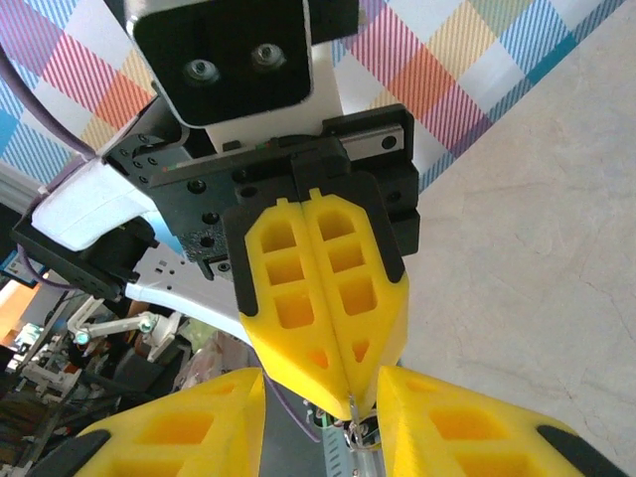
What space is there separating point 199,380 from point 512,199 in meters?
0.67

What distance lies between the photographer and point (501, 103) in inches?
27.58

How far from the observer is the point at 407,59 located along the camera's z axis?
647 millimetres

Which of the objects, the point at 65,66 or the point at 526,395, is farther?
the point at 65,66

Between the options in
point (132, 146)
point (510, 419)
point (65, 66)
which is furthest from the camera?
point (65, 66)

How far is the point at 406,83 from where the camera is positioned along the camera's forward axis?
669mm

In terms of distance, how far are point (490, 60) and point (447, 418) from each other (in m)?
0.73

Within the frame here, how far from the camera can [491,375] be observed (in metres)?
0.41

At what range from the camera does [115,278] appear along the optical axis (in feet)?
1.40

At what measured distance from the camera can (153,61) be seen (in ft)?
0.32

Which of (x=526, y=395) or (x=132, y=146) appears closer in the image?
(x=132, y=146)

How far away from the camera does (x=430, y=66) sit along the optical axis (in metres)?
0.66

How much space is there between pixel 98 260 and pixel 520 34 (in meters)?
0.72

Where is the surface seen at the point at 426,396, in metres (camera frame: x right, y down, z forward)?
(0.022, 0.030, 0.075)

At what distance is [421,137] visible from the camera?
2.364 ft

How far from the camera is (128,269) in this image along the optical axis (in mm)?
434

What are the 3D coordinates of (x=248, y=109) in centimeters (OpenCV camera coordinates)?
(-1.9, -3.9, 11.8)

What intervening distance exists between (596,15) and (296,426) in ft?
2.72

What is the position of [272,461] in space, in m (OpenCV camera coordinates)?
(-0.064, 0.350, 0.612)

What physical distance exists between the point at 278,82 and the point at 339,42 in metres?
0.58

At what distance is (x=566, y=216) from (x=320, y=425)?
1.401 ft

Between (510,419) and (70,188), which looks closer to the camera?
(510,419)

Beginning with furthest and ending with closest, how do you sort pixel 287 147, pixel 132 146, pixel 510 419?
pixel 132 146
pixel 287 147
pixel 510 419
